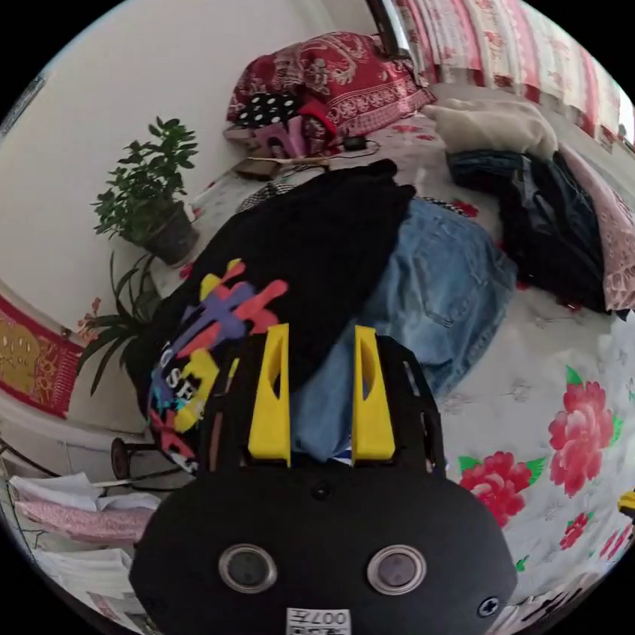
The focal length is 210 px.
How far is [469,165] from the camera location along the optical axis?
382mm

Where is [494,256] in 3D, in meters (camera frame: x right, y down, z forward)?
(0.319, -0.116, 0.287)

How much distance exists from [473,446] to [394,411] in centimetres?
33.1

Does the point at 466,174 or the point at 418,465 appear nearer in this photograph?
the point at 418,465

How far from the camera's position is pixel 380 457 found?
0.189 ft

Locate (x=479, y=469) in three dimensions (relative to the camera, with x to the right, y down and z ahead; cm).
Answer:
(26.2, 24.6, 21.8)

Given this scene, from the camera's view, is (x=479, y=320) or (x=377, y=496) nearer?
(x=377, y=496)

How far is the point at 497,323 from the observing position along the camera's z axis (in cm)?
28.3

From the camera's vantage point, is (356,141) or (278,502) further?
(356,141)

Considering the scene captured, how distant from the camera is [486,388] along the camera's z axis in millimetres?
271

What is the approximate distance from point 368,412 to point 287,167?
980 mm

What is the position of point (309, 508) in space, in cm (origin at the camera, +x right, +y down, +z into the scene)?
(-0.3, 4.8, 3.9)

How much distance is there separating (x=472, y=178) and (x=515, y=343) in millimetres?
465

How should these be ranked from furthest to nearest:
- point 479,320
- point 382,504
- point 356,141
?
point 356,141
point 479,320
point 382,504

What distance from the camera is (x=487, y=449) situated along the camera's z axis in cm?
22.8

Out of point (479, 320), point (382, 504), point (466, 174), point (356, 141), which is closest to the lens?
point (382, 504)

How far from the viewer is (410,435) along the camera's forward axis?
2.43 inches

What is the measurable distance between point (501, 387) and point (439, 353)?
155 mm

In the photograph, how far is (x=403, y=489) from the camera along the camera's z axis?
1.64 inches

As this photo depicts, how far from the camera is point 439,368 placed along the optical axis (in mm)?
282

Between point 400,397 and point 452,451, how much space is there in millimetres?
313

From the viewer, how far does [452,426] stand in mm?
268

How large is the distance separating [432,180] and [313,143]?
54.4 centimetres
